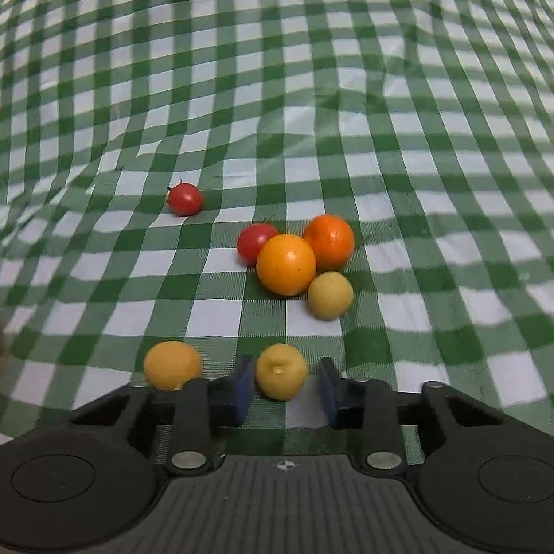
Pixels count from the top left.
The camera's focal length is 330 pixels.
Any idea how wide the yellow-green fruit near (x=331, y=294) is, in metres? approx. 0.029 m
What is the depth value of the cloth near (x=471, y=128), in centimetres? approx. 30.2 cm
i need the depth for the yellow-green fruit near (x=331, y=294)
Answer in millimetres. approx. 190 mm
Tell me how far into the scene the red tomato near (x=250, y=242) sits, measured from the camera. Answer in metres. approx. 0.229 m
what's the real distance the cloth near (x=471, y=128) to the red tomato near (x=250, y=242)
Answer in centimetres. approx. 28.8 cm
